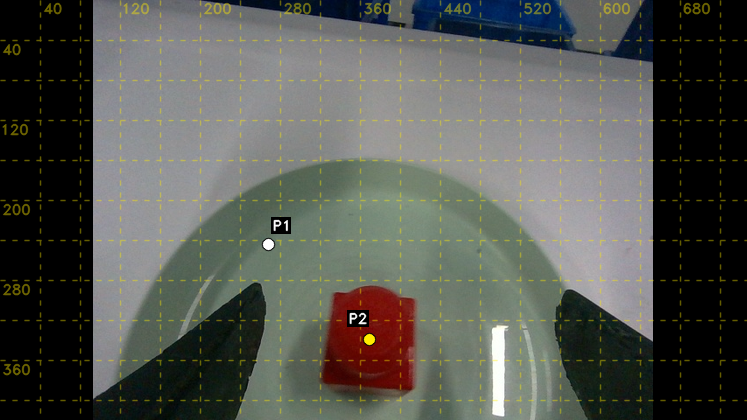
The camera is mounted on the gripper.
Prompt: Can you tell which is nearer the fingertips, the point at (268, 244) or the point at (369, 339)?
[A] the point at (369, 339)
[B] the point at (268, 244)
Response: [A] the point at (369, 339)

